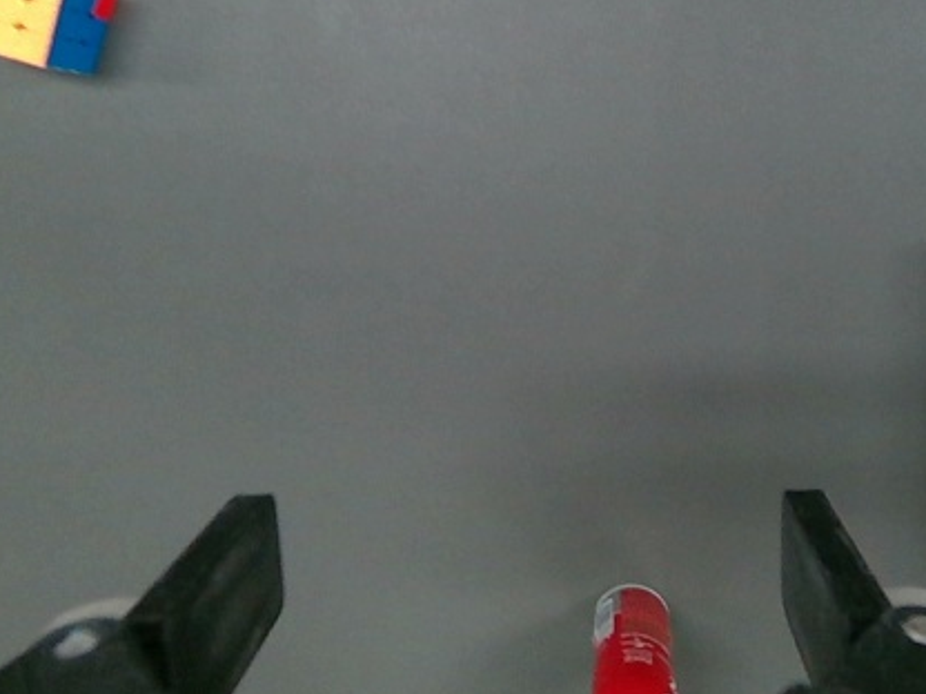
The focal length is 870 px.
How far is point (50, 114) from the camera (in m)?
0.562
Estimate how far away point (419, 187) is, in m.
0.571
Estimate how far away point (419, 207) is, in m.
0.572
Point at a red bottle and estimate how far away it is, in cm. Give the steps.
Location: (633, 668)
Edges: (595, 662), (673, 662)
Apparent size = 673 - 595 = 78 px
Real size ~ 4.8 cm
Distance = focal length * real size / apparent size = 870 * 4.8 / 78 = 53.5 cm
